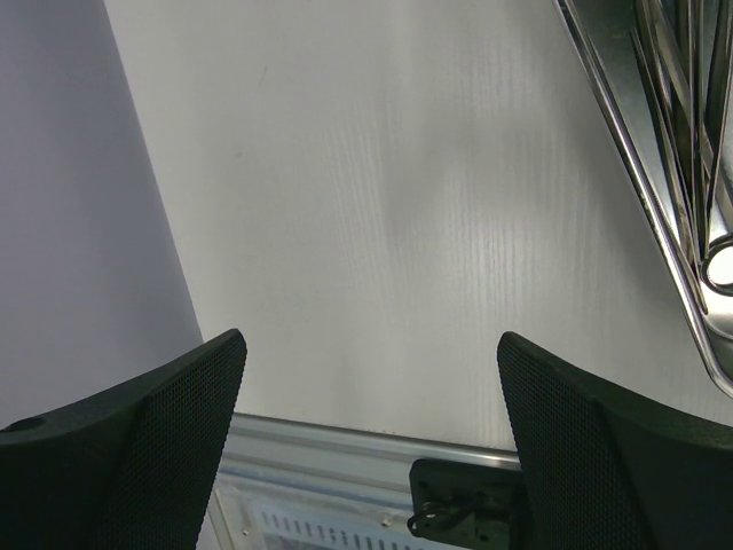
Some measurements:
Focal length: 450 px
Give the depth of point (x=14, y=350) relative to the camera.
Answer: 266 mm
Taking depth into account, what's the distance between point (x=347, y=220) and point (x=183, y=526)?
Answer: 188 mm
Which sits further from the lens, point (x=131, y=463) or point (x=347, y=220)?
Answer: point (x=347, y=220)
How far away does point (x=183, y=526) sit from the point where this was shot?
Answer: 103 mm
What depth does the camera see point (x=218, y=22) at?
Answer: 246 mm
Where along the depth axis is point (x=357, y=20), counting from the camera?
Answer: 220 mm
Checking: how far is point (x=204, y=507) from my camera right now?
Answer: 115 mm
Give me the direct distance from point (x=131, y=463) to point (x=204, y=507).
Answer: 43 mm
